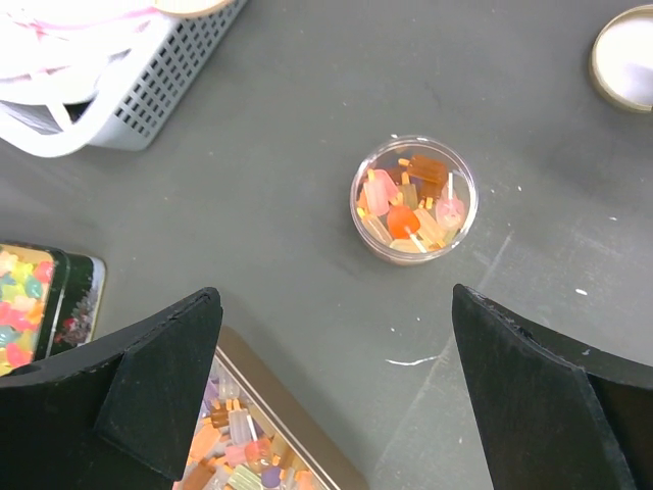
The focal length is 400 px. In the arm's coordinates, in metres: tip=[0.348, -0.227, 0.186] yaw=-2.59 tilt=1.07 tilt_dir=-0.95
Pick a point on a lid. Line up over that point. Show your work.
Lid: at (622, 51)
Spot straight below the gripper: (365, 311)
Gap right in the picture ≈ 0.209 m
Gap up in the picture ≈ 0.201 m
Picture right, in the arm's axes = (cos(yaw), sin(yaw)) = (cos(-2.59), sin(-2.59)) = (-0.852, -0.524)
Picture up, in the arm's axes = (-sin(yaw), cos(yaw)) = (0.524, -0.852)
Move = gap right × picture right + gap up × picture up = 0.209 × (-0.852, -0.524) + 0.201 × (0.524, -0.852) = (-0.073, -0.281) m
Goal = tip + move = (0.348, -0.227) + (-0.073, -0.281) = (0.275, -0.508) m
Distance to move = √((-0.073)² + (-0.281)²) = 0.290 m
Lined up before moving (within 0.02 m)? 0.290 ≥ 0.02, so no
